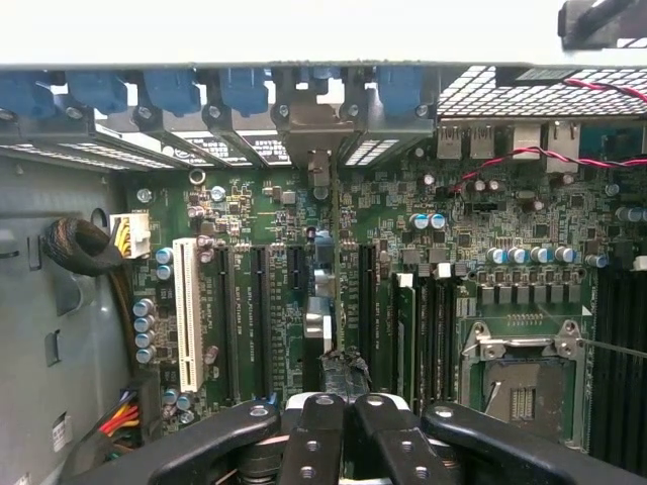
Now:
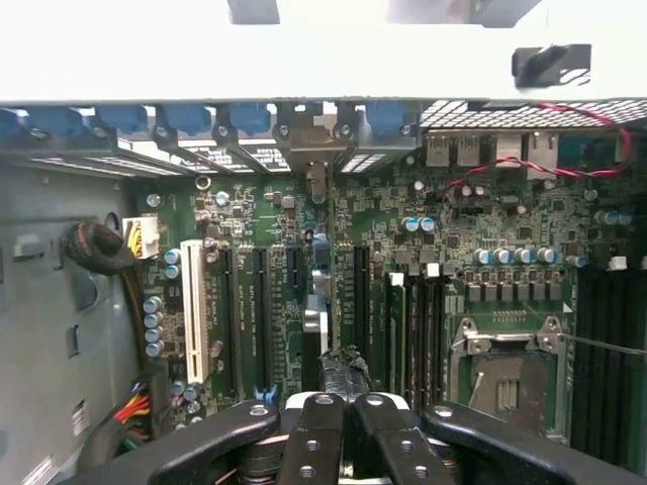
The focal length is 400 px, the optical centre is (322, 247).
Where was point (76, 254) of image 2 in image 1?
[55, 252]
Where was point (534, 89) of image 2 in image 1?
[584, 52]
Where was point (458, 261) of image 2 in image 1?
[470, 260]
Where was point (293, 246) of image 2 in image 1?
[294, 244]
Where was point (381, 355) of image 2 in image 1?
[388, 361]
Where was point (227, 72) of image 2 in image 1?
[216, 30]
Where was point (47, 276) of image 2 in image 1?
[23, 276]
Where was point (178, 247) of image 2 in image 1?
[170, 245]
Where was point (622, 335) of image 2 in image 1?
[644, 340]
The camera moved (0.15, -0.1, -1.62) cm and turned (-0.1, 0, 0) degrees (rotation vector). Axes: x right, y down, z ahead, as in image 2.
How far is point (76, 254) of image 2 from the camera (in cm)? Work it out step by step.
Same point in image 1: (55, 252)
Lens distortion: small
Corrected for the turn = (55, 252) rotated by (0.1, 0, 0) degrees = (55, 251)
Shift in x = 55 - 76 = -21 px
Pixels from centre = 55 - 322 = -267 px
Depth = (focal length * move right - pixels from centre * move ahead) / shift = (400 * 0.15 - (-267) * (-1.62)) / (-21) = (60 - 432.54) / (-21) = -372.54 / (-21) = 17.7 cm
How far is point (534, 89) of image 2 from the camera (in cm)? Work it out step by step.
Same point in image 1: (584, 52)
Lens distortion: small
Corrected for the turn = (584, 52) rotated by (0.1, 0, 0) degrees = (584, 51)
Shift in x = 584 - 534 = 50 px
Pixels from centre = 584 - 322 = 262 px
Depth = (focal length * move right - pixels from centre * move ahead) / shift = (400 * 0.15 - 262 * (-1.62)) / 50 = (60 - (-424.44)) / 50 = 484.44 / 50 = 9.7 cm
